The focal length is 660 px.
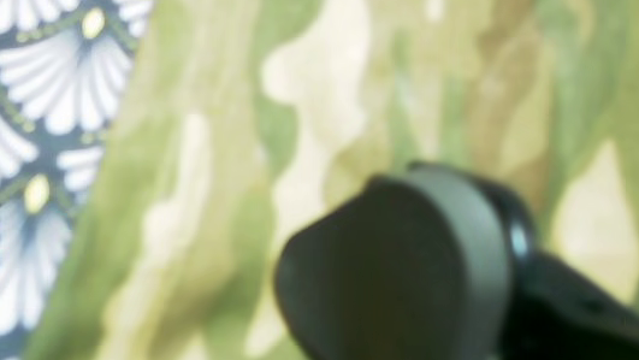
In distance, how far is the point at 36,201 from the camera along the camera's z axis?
0.122 meters

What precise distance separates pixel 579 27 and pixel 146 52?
0.305ft

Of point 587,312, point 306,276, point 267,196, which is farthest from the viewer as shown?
point 267,196

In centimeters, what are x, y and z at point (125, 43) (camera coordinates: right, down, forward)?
(-4.2, -3.0, 13.9)

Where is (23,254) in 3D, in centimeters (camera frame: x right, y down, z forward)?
(-5.7, 1.4, 11.8)

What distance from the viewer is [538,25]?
0.158 meters

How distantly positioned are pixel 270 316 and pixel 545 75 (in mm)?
78

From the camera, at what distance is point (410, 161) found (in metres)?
0.136

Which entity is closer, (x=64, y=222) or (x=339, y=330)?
(x=339, y=330)

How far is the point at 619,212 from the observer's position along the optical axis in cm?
14.3

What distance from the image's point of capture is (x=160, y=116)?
0.440 ft

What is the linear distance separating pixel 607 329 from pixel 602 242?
69mm

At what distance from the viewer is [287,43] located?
14.6 cm

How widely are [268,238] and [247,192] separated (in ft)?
0.035

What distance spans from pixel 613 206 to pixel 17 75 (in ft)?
0.406

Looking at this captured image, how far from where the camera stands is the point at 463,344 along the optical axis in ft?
0.266

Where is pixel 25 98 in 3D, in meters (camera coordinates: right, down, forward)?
(-0.062, -0.018, 0.131)

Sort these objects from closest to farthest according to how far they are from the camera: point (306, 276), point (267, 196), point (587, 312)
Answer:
point (587, 312), point (306, 276), point (267, 196)

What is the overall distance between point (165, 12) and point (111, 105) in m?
0.025

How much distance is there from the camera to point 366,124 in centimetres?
14.2

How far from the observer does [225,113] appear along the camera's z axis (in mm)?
137

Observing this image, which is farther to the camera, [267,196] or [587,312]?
[267,196]
